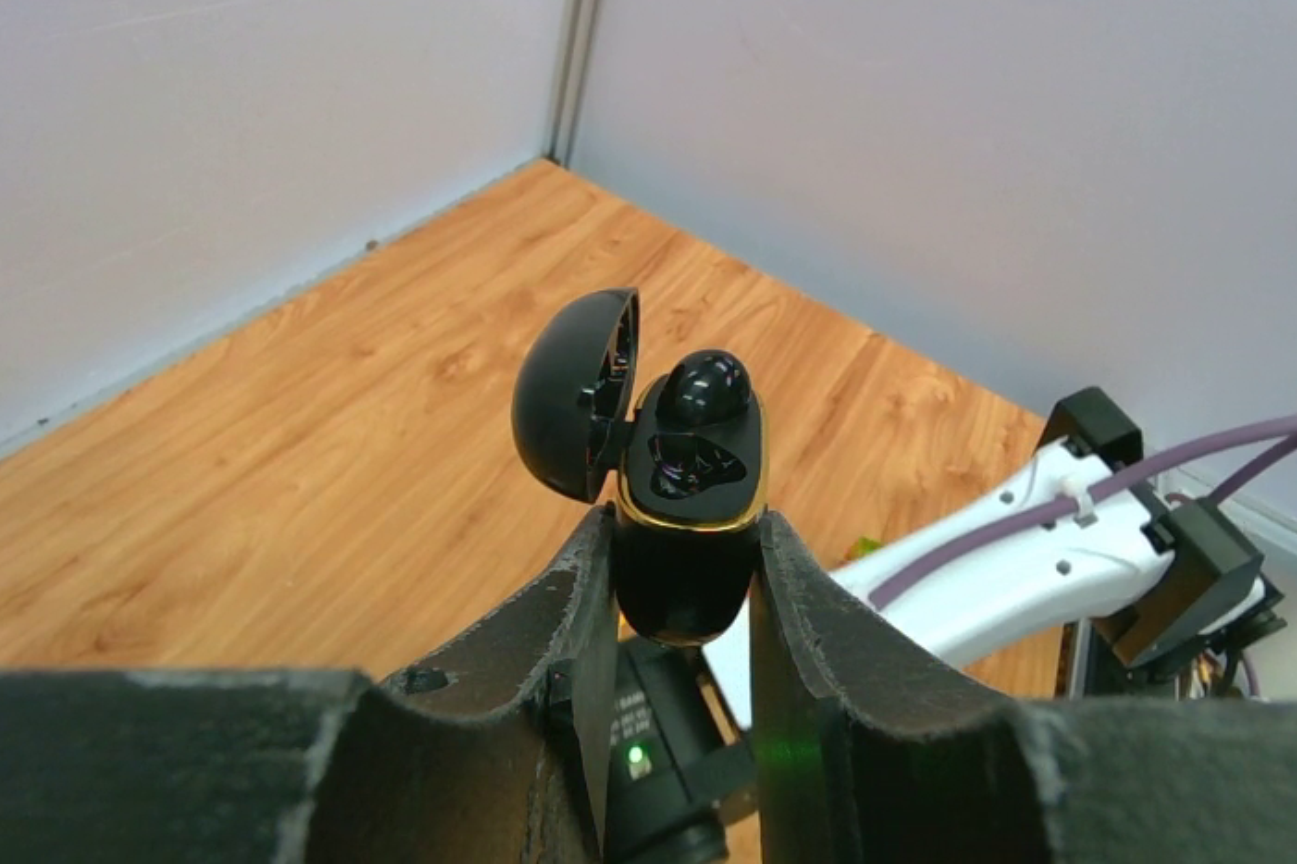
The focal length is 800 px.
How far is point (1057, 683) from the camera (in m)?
0.631
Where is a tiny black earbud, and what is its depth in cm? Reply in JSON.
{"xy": [705, 396], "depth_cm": 11.7}
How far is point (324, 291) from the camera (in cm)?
70.4
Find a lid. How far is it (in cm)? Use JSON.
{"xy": [574, 374], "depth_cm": 11.3}
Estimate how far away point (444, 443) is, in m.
0.625
